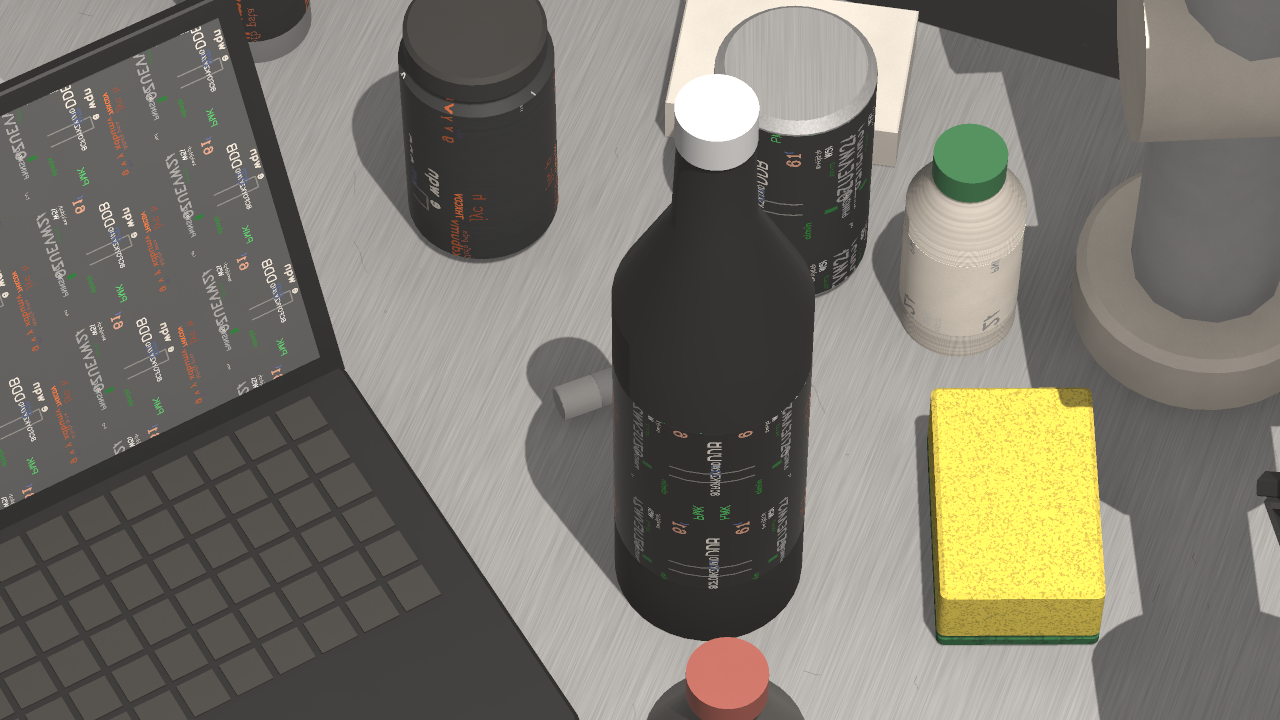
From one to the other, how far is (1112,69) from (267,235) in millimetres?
721

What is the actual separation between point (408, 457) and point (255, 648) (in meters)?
0.115

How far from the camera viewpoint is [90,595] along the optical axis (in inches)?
73.69

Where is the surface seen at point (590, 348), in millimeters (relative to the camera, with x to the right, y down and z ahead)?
(-21, -5, 1955)

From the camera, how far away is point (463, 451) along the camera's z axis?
1.926 m

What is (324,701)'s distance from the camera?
1.845 m

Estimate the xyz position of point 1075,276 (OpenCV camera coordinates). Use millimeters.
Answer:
(181, -35, 1945)

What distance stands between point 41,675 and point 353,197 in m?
0.270

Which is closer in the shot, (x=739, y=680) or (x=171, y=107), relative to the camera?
(x=739, y=680)

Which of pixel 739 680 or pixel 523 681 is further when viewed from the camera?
pixel 523 681

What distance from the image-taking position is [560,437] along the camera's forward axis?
1930mm

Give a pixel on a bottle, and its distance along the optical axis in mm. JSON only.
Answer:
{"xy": [962, 245], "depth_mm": 1889}

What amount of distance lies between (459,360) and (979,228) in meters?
0.228

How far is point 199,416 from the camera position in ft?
6.274

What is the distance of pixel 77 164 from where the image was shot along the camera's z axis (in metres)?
1.831

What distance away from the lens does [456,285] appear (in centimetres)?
197.3

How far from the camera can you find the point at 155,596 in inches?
73.67

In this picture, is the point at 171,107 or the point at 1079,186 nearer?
the point at 171,107
